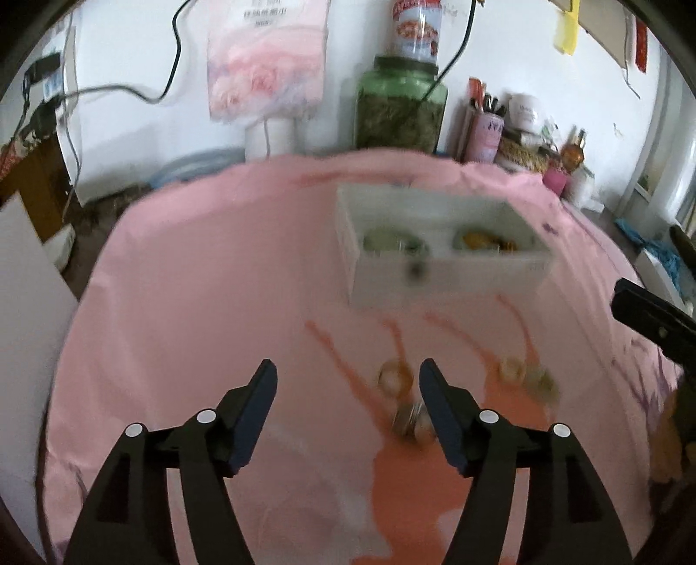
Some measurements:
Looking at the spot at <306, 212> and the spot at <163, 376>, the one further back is the spot at <306, 212>.
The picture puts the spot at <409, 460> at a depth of 0.12m.
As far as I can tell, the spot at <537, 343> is 0.18m from the camera.
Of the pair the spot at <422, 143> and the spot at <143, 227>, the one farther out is the spot at <422, 143>.
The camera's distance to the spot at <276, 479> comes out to 0.11m.
